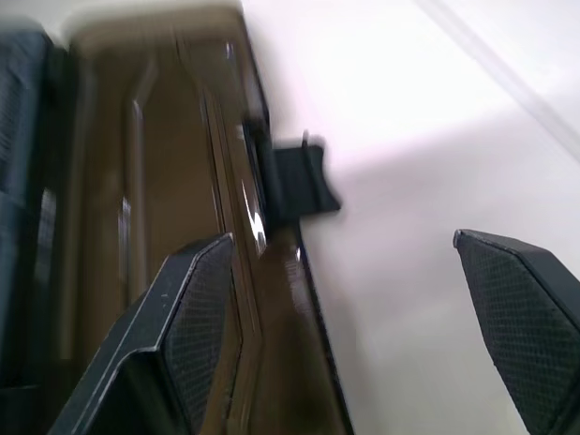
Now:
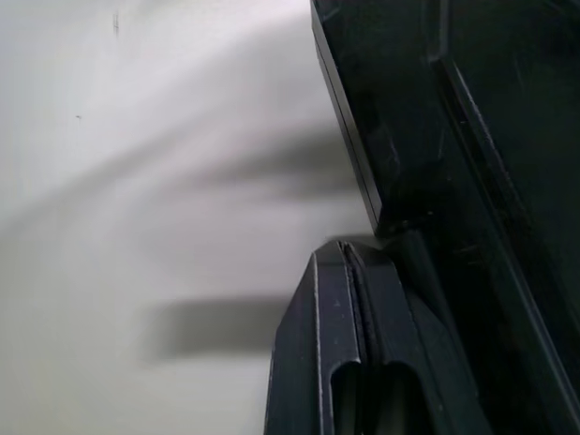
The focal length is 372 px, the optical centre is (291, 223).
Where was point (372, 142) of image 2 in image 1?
moved
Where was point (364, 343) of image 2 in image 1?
on the gripper
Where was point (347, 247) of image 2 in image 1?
on the gripper
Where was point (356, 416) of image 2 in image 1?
on the gripper
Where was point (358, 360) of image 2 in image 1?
on the gripper
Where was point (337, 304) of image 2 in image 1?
on the gripper
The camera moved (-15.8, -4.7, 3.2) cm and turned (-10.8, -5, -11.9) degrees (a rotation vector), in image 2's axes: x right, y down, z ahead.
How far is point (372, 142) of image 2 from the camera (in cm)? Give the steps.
In image 1: it moved, so can't triangulate
Depth by eye ≈ 7.7 cm
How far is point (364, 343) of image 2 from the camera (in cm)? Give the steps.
In image 1: it moves with the camera, so can't triangulate
Depth by eye ≈ 6.2 cm
